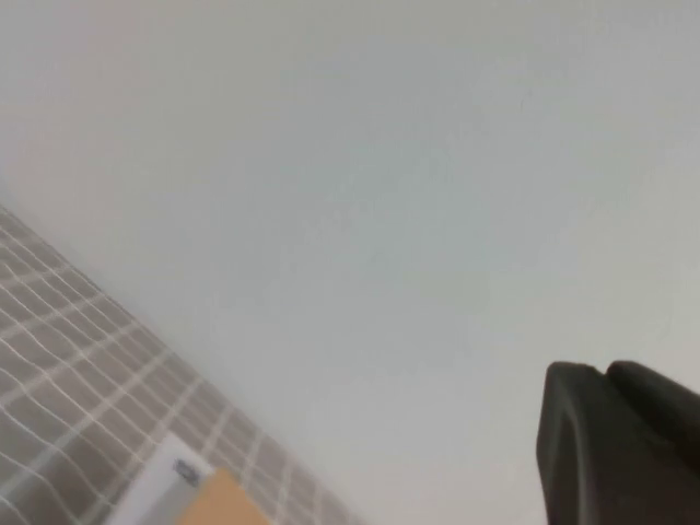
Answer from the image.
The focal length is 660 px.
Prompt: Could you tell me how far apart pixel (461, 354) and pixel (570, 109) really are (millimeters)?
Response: Approx. 284 mm.

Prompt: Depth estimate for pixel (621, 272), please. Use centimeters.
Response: Approx. 69.5 cm.

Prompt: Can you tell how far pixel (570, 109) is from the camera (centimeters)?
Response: Approx. 65.1 cm.

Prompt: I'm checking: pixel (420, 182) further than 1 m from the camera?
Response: No.

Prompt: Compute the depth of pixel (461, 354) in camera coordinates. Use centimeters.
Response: Approx. 74.7 cm.

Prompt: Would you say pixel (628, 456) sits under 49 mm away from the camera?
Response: No.

